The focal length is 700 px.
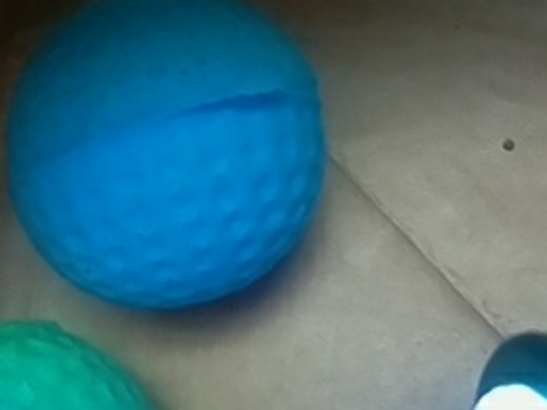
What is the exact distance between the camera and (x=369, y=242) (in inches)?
3.98

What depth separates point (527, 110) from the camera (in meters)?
0.10

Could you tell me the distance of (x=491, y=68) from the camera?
104mm

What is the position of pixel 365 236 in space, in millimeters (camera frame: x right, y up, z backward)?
(13, -4, -102)

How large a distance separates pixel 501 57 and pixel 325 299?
4.3 centimetres

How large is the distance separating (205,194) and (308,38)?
4.1cm

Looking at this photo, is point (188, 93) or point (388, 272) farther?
point (388, 272)

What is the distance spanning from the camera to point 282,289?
10.2cm

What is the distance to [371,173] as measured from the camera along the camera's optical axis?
0.339 feet

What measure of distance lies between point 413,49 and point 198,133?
0.140 ft

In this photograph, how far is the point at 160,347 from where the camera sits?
10.2 centimetres

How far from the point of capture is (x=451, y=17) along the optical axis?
106mm

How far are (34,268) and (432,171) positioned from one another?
0.205 ft

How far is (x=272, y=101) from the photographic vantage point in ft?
0.27

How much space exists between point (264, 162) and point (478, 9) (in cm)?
4.6

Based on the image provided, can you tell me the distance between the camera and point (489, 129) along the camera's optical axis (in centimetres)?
10.2

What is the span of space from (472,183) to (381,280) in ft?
0.06

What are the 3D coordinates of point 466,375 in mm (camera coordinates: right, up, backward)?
(25, -22, -96)

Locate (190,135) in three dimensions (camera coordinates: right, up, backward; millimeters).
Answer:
(-9, 8, -79)

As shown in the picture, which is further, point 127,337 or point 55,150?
point 127,337
